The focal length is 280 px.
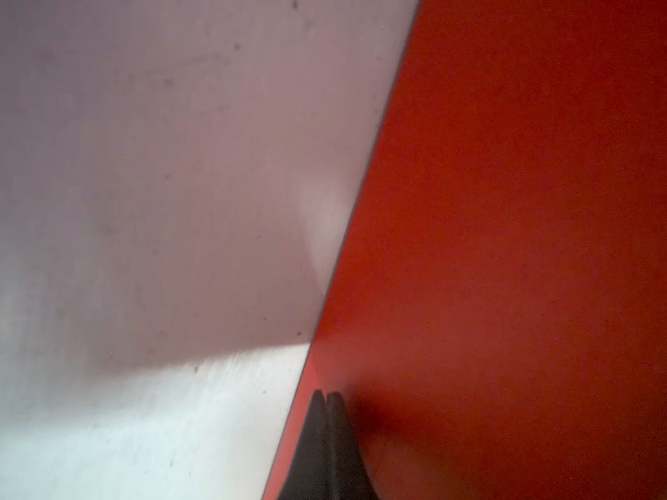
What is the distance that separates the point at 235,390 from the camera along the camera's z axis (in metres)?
0.097

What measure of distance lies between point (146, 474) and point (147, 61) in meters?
0.113

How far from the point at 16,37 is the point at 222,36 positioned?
0.103ft

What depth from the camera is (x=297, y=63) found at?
0.065 metres

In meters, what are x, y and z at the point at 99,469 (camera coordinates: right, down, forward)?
(-0.069, 0.060, 0.080)

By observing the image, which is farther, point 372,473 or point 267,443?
point 267,443

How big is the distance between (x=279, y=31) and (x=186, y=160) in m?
0.033

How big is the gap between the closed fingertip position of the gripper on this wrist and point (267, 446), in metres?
0.048

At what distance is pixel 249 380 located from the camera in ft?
0.326

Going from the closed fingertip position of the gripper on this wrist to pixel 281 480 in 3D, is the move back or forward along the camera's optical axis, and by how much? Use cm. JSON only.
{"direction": "forward", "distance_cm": 2.8}

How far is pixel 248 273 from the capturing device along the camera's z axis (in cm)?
8.1

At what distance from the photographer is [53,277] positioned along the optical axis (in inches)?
2.16

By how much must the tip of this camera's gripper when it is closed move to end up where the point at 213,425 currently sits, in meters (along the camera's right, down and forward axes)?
(-0.039, 0.009, 0.003)

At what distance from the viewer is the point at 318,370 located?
0.104 meters

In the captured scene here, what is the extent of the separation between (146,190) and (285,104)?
0.037 meters

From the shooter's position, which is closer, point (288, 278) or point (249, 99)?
point (249, 99)

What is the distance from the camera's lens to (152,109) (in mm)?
53

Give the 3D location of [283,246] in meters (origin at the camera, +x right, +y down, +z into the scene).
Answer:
(-0.015, -0.001, 0.084)

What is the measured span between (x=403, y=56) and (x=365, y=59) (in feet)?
0.044

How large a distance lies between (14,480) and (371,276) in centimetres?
10.4

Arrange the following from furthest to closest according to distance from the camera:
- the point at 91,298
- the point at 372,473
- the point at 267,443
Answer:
1. the point at 267,443
2. the point at 372,473
3. the point at 91,298

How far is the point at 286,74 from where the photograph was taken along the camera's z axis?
64 millimetres

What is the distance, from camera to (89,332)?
6.3cm

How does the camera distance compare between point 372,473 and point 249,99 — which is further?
point 372,473

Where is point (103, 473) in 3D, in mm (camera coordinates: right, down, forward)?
(-69, 62, 81)

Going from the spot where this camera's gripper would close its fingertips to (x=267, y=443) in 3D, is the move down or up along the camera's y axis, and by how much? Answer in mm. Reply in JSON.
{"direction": "down", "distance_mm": 29}

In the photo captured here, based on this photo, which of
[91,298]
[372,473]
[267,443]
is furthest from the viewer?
[267,443]
